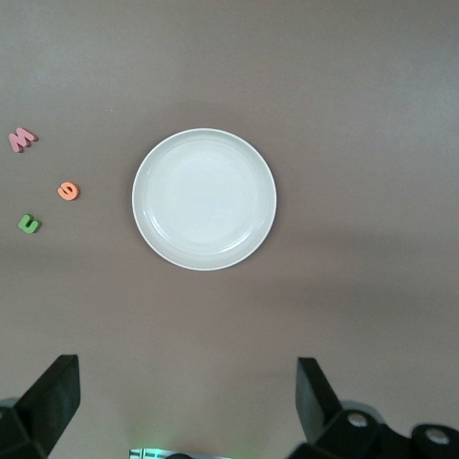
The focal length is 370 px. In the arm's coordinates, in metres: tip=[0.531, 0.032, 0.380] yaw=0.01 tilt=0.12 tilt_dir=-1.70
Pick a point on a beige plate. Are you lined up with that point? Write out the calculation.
Beige plate: at (205, 200)
Spot straight below the gripper: (209, 211)
Offset right in the picture ≈ -0.007 m
Offset up in the picture ≈ 0.016 m
Picture right, in the arm's axes = (cos(yaw), sin(yaw)) = (cos(0.01), sin(0.01)) = (1.000, 0.010)
Picture up, in the arm's axes = (-sin(yaw), cos(yaw)) = (-0.010, 1.000)
Move = offset right × picture right + offset up × picture up = -0.007 × (1.000, 0.010) + 0.016 × (-0.010, 1.000) = (-0.007, 0.016) m
Target = tip + move = (0.531, 0.032) + (-0.007, 0.016) = (0.524, 0.048) m
Length of the move = √((-0.007)² + 0.016²) = 0.017 m
Lined up (within 0.02 m)? 0.017 < 0.02, so yes
